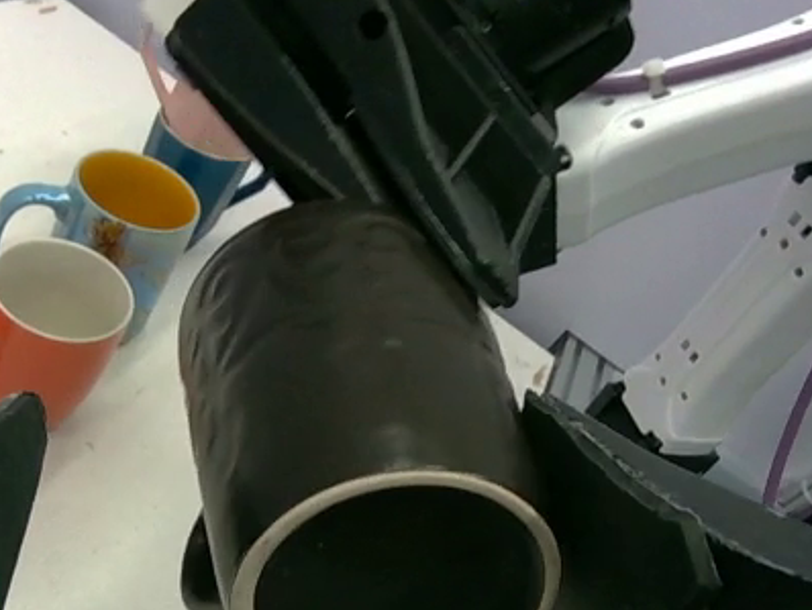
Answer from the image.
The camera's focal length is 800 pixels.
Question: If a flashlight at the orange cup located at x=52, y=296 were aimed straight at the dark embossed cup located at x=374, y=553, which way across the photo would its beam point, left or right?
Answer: right

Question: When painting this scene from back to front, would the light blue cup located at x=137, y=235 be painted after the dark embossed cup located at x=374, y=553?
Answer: no

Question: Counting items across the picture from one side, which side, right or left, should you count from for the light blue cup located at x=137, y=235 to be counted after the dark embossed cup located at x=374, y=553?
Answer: right

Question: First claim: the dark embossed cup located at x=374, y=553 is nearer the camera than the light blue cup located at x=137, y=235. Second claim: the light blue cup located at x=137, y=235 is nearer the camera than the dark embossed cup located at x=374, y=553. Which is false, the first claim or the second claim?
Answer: the second claim

